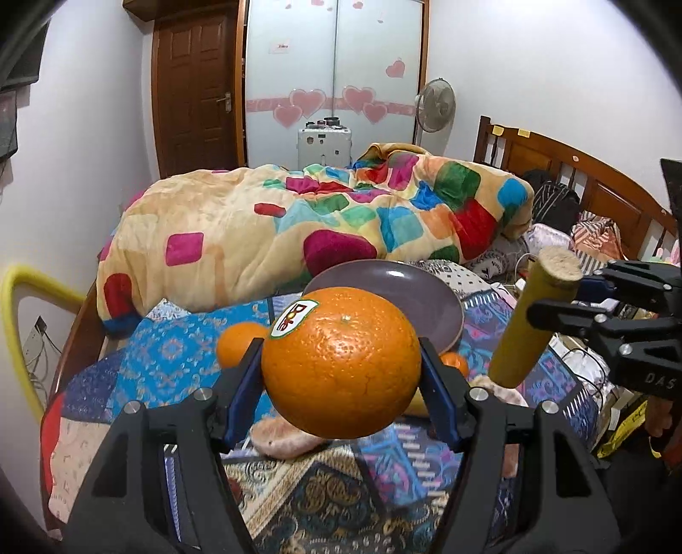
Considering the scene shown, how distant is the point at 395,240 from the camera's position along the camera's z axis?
0.611 meters

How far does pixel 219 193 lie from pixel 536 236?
44.84 inches

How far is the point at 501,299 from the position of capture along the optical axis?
0.341 meters

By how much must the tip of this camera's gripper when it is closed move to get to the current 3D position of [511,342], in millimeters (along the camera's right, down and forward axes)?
(114, 11, 15)

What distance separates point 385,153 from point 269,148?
114.8 centimetres

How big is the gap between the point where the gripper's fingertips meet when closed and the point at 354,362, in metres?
0.050

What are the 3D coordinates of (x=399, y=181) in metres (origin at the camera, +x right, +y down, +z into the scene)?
(0.211, -0.341, 0.905)

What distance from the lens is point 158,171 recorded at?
2.033m

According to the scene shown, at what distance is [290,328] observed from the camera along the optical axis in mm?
91

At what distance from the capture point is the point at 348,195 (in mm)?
752

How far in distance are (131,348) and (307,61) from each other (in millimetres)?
2111

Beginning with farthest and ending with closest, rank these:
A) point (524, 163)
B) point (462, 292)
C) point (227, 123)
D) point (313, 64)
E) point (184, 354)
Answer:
1. point (227, 123)
2. point (313, 64)
3. point (524, 163)
4. point (462, 292)
5. point (184, 354)

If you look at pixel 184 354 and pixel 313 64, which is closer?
pixel 184 354

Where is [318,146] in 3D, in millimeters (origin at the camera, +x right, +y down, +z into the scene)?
(-156, -848, 1588)

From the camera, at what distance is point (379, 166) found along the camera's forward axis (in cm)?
109.4

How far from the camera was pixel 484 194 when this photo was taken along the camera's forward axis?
0.625 metres

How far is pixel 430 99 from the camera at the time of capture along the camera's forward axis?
1.420 meters

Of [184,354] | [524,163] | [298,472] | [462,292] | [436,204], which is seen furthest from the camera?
[524,163]

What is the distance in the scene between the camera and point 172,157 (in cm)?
201.8

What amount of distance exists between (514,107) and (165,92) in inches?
112.77

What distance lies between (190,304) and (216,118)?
2.326 metres

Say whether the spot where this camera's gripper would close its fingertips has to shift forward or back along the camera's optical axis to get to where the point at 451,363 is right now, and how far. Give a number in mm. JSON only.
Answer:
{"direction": "forward", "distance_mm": 92}

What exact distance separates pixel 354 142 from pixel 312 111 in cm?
43.6

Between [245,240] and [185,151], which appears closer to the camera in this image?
[245,240]

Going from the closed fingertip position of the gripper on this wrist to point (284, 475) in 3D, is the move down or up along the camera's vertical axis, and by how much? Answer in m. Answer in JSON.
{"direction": "down", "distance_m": 0.125}

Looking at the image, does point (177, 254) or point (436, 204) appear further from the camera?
point (436, 204)

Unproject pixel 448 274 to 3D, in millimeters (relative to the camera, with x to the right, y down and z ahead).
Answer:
(165, 0, 384)
